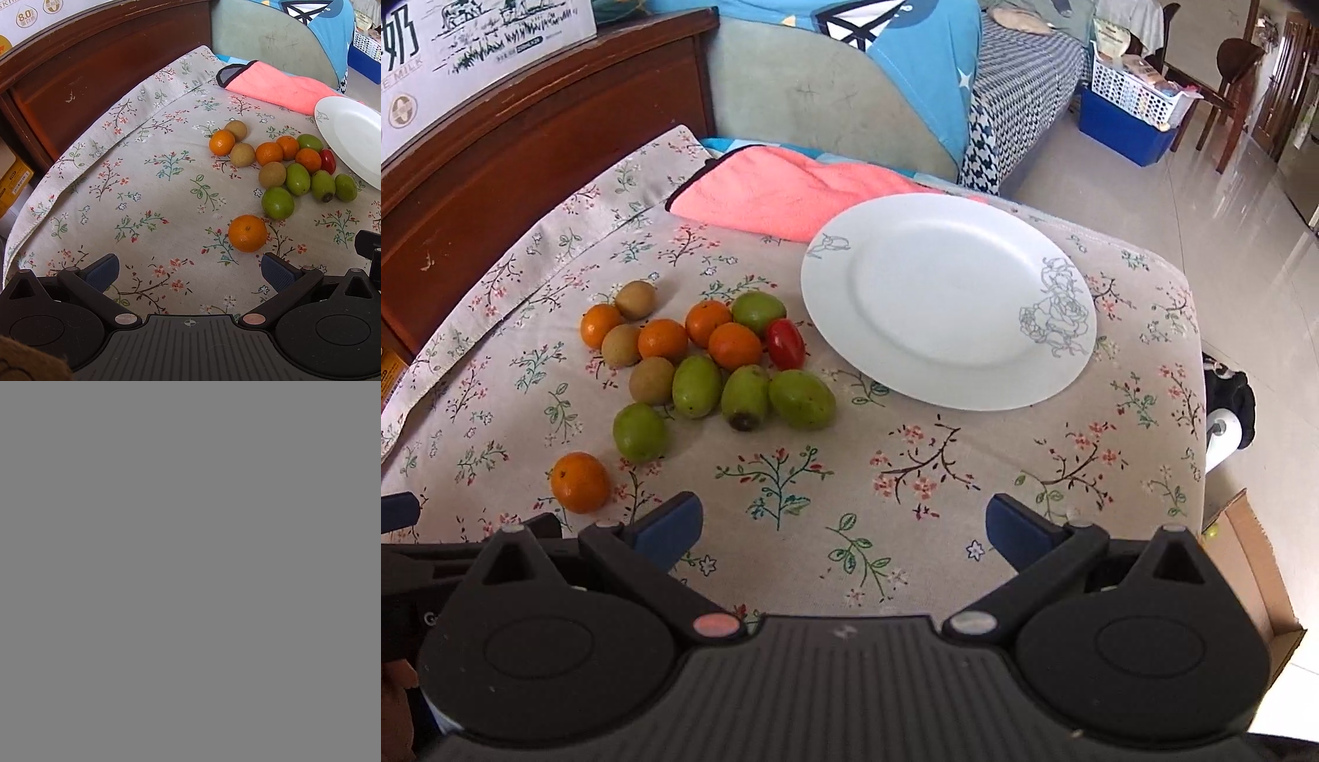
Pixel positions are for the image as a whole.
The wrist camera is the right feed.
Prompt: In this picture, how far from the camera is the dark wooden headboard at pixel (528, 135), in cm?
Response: 26.6 cm

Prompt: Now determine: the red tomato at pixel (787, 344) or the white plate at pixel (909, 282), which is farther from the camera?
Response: The white plate

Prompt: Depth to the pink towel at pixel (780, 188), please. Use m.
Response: 0.337 m

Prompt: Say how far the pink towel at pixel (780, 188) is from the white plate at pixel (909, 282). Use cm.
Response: 14.4 cm

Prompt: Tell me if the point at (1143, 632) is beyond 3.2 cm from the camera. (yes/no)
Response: Yes

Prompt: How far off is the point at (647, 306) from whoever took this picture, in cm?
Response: 27.7 cm

